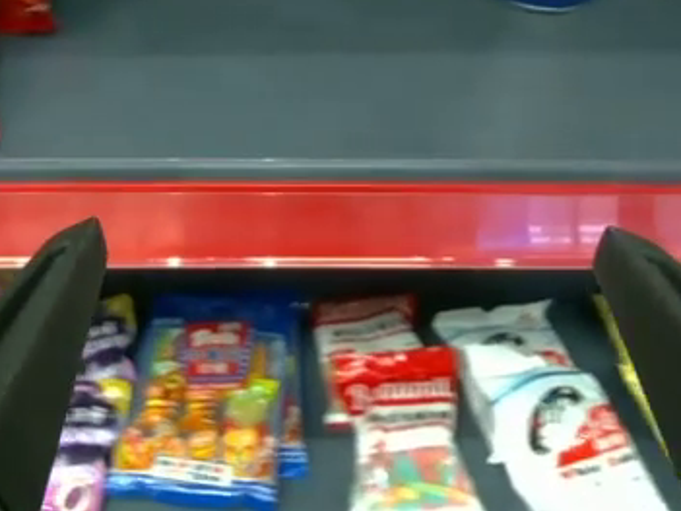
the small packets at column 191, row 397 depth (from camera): 620 mm
